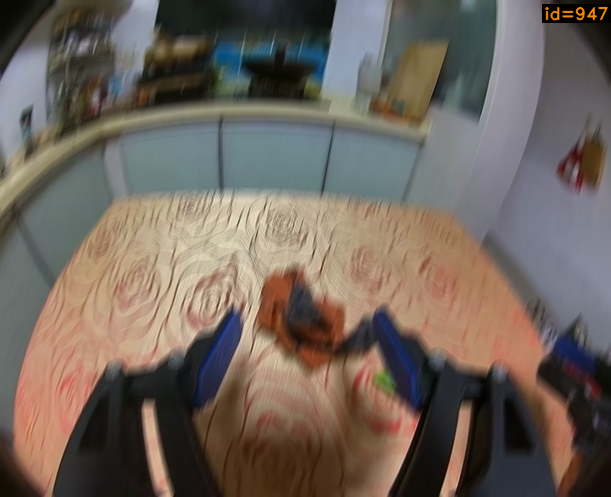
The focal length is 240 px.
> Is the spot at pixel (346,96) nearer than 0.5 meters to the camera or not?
no
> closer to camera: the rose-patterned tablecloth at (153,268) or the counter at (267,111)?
Between the rose-patterned tablecloth at (153,268) and the counter at (267,111), the one more in the foreground is the rose-patterned tablecloth.
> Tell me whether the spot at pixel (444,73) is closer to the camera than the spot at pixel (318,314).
no
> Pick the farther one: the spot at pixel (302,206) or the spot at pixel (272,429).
Between the spot at pixel (302,206) and the spot at pixel (272,429), the greater distance from the camera belongs to the spot at pixel (302,206).
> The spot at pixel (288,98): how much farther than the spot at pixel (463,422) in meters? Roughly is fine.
Along the optical axis, the spot at pixel (288,98) lies beyond the spot at pixel (463,422) by 0.61 meters.
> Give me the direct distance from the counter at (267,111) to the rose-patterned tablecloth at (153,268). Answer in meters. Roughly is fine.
The distance of the counter at (267,111) from the rose-patterned tablecloth at (153,268) is about 0.60 meters.
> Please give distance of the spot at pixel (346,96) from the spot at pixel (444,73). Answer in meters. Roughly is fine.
The distance of the spot at pixel (346,96) from the spot at pixel (444,73) is about 0.61 meters.
